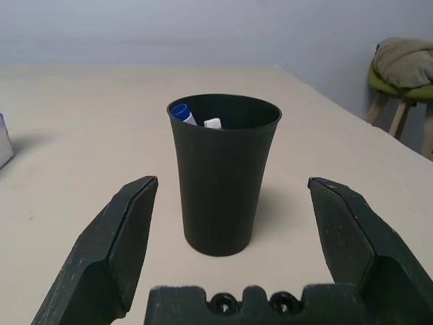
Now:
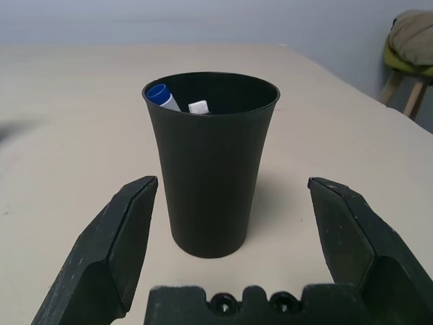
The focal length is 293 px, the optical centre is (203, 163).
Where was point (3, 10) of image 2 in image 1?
[6, 29]
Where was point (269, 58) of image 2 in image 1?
[263, 79]
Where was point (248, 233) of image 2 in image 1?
[253, 235]
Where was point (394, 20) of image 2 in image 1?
[377, 46]
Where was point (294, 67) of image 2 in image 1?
[287, 89]
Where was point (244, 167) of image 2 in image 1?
[254, 175]
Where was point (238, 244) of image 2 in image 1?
[244, 244]
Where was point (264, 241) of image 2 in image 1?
[269, 243]
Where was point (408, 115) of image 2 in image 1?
[394, 134]
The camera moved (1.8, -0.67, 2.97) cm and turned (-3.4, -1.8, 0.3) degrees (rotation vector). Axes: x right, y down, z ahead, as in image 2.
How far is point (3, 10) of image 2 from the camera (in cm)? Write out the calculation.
In image 1: (6, 29)
Lens distortion: too large to triangulate
Depth by eye ~ 115.2 cm
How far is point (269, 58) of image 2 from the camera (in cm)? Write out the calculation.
In image 1: (263, 79)
Lens distortion: small
Corrected for the turn = (263, 79) rotated by (3.4, 1.8, -0.3) degrees = (273, 59)
Shift in x = 273 - 269 = 4 px, too small to triangulate
Depth by eye ~ 80.6 cm
